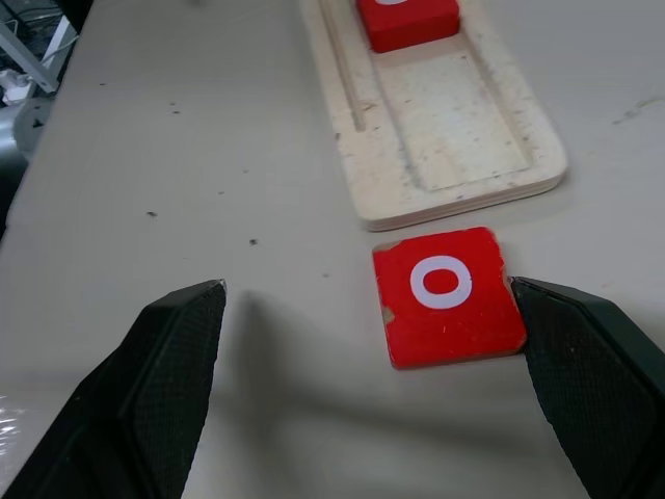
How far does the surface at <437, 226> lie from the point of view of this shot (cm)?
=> Around 11.3 centimetres
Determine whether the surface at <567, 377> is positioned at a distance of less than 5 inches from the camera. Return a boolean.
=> True
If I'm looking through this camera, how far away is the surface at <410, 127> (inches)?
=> Around 4.9 inches
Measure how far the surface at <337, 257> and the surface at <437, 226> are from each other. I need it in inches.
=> Around 1.1 inches
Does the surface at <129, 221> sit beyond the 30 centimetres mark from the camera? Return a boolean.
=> False
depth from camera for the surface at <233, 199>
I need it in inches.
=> Around 5.0 inches
